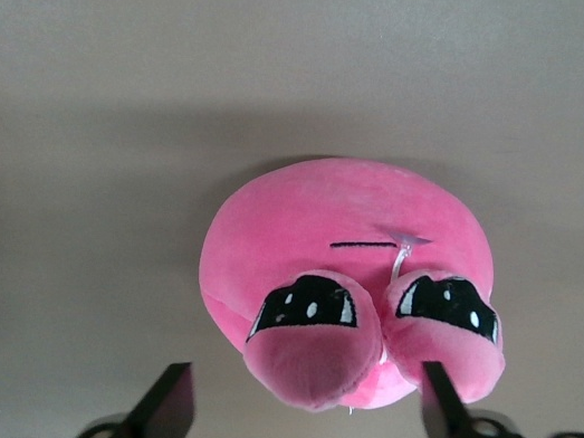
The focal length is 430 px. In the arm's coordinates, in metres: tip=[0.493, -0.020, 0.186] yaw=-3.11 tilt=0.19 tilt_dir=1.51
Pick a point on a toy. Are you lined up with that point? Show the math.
Toy: pixel (341, 305)
Where the gripper would land: (307, 368)
Gap right in the image ≈ 0.013 m
Gap up in the image ≈ 0.016 m
Image right, in the arm's axes = (cos(yaw), sin(yaw)) = (cos(-3.11), sin(-3.11)) = (-1.000, -0.032)
Image up, in the arm's axes = (-sin(yaw), cos(yaw)) = (0.032, -1.000)
Move = gap right × image right + gap up × image up = 0.013 × (-1.000, -0.032) + 0.016 × (0.032, -1.000) = (-0.012, -0.016) m
Target = tip + move = (0.493, -0.020) + (-0.012, -0.016) = (0.481, -0.036) m
Length of the move = √((-0.012)² + (-0.016)²) = 0.02000 m
Lined up (within 0.02 m)? 0.02000 ≥ 0.02, so no
